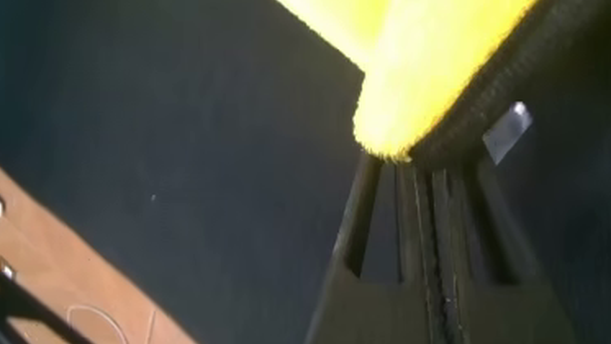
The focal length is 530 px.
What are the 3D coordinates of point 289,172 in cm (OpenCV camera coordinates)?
(-0.5, 0.0, 19.7)

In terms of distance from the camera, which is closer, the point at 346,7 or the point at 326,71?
the point at 346,7

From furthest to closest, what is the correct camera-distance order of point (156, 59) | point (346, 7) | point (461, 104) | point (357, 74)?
point (156, 59) > point (357, 74) > point (346, 7) > point (461, 104)

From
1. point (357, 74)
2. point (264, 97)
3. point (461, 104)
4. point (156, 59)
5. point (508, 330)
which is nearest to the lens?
point (508, 330)

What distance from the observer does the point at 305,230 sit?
20.2 cm

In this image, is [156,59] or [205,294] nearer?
[156,59]

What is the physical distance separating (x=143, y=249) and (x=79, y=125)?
0.217ft

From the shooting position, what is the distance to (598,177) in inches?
5.20

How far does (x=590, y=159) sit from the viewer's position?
0.433ft

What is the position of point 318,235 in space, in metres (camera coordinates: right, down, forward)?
(0.006, 0.023, 0.199)

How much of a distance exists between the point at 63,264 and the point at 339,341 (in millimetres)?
1914

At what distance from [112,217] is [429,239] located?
8.50 inches

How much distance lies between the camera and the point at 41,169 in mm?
300

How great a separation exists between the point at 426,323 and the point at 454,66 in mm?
55

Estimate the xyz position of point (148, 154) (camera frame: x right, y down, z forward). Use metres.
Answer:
(-0.067, -0.008, 0.243)

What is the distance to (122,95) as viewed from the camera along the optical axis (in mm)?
239

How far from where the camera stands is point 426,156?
0.362 ft

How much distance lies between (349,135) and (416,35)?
0.067 metres

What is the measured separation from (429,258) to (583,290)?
3.18 inches

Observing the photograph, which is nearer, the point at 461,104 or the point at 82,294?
the point at 461,104

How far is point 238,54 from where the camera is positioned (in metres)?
0.192

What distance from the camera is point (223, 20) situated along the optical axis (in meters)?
0.191

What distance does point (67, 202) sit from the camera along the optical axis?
29.6 cm
